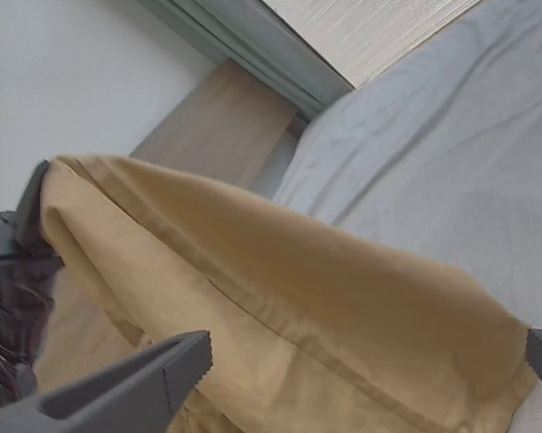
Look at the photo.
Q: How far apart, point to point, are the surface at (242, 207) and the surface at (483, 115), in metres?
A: Somewhere around 0.479 m.
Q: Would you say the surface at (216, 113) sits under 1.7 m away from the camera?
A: yes
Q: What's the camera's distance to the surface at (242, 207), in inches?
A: Around 10.0 in.
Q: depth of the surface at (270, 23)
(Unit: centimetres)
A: The depth is 124.1 cm.
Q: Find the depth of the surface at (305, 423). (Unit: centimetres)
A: 23.2 cm from the camera.
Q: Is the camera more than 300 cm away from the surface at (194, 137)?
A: no
